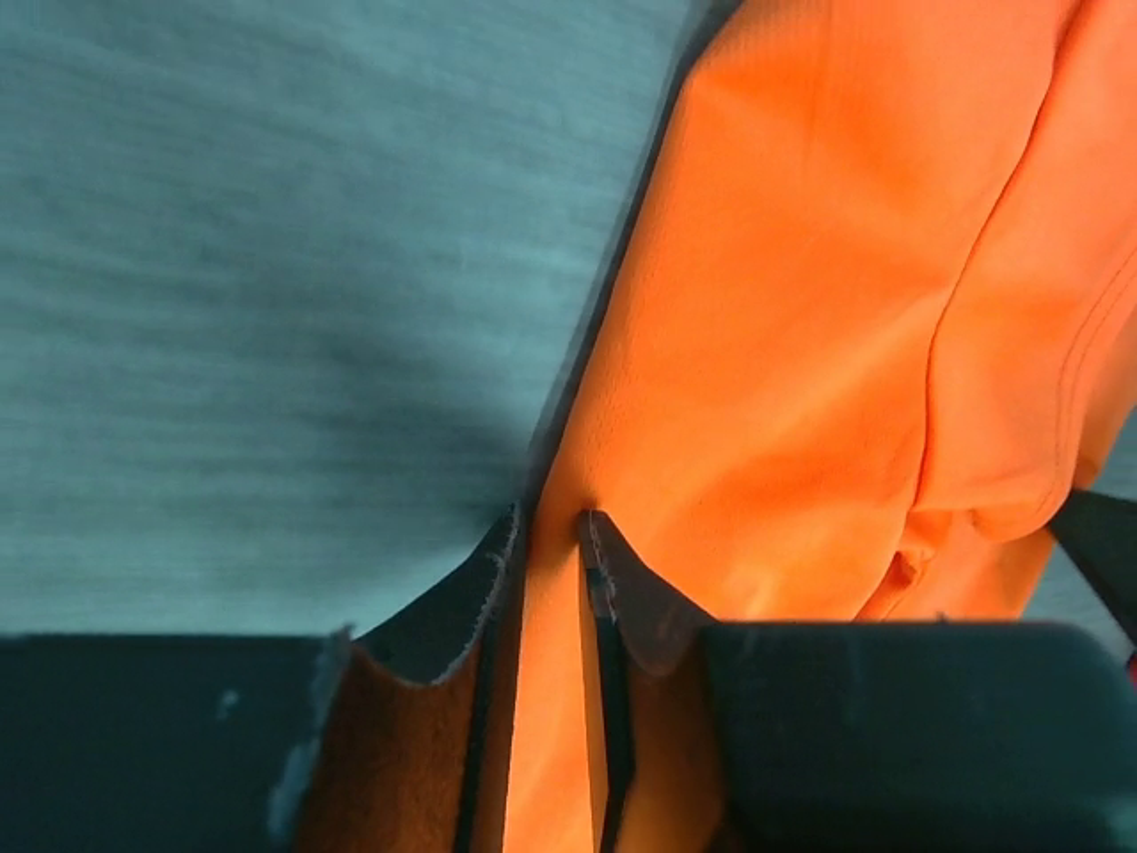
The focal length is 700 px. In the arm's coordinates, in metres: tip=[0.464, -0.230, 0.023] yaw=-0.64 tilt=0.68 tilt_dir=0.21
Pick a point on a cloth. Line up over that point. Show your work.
Cloth: pixel (800, 320)
Where the gripper would land: (551, 513)
Offset right in the image ~ 0.066 m
Offset up in the image ~ 0.035 m
Image right, in the arm's axes = (cos(yaw), sin(yaw)) = (cos(-0.64), sin(-0.64)) = (0.802, -0.597)
Image up, in the arm's axes = (-sin(yaw), cos(yaw)) = (0.597, 0.802)
Move = offset right * image right + offset up * image up = 0.066 * (0.802, -0.597) + 0.035 * (0.597, 0.802) = (0.074, -0.011) m
Goal = tip + move = (0.464, -0.230) + (0.074, -0.011) = (0.538, -0.241) m
Length of the move = sqrt(0.074**2 + (-0.011)**2) = 0.075 m
Lined up before moving (within 0.02 m)? 0.075 >= 0.02, so no
